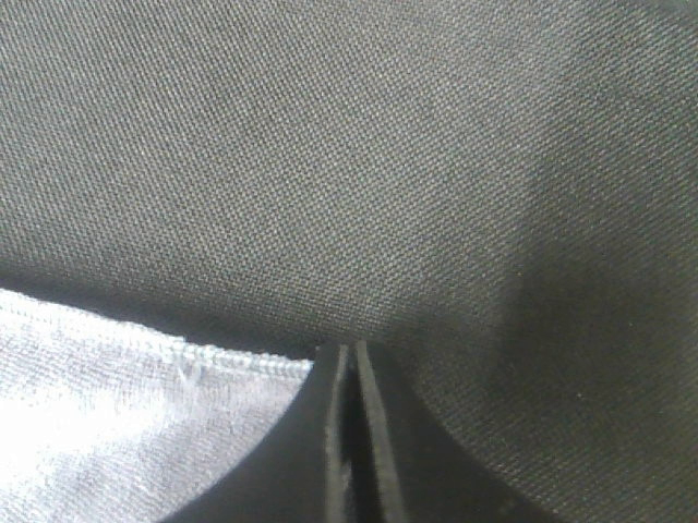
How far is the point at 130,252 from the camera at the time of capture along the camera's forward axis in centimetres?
14.9

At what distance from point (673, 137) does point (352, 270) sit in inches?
3.66

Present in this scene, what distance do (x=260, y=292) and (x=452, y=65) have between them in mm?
82

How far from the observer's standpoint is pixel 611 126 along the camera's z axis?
0.148m

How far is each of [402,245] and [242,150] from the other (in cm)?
5.2

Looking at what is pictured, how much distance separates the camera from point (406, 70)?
0.154 meters

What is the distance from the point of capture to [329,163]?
0.493ft

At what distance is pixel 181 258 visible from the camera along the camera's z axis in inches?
5.83

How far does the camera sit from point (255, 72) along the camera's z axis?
0.510 ft

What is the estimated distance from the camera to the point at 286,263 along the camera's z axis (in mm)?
147

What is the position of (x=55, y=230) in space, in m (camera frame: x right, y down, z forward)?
(-0.080, -0.003, 0.151)

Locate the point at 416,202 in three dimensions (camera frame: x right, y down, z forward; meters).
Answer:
(0.018, -0.011, 0.148)

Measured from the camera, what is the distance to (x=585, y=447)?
13.6 centimetres

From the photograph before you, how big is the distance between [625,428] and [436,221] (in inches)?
2.73
